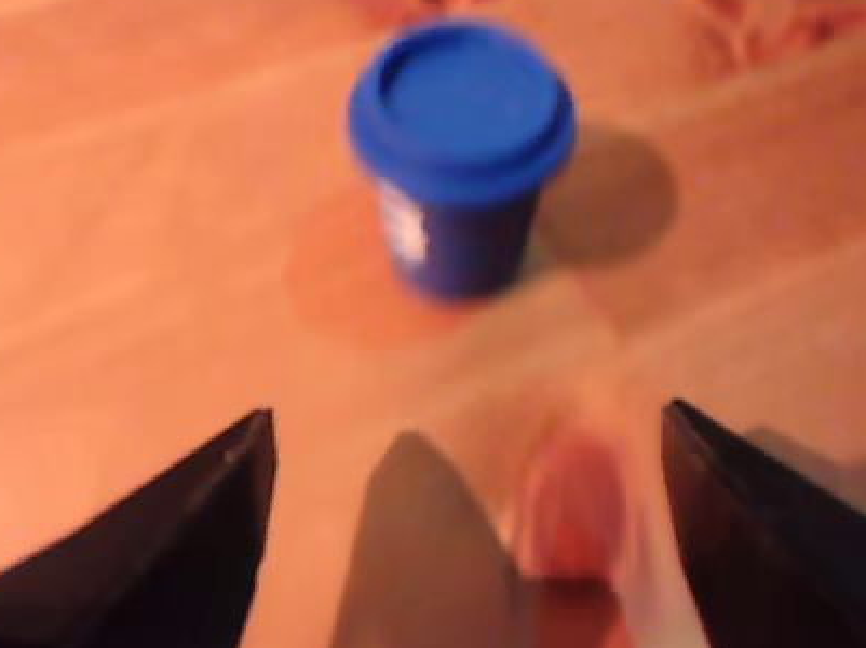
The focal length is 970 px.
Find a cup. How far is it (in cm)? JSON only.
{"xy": [458, 115], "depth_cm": 15.0}
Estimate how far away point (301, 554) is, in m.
0.148
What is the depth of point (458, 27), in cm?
16.2
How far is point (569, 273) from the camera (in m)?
0.181
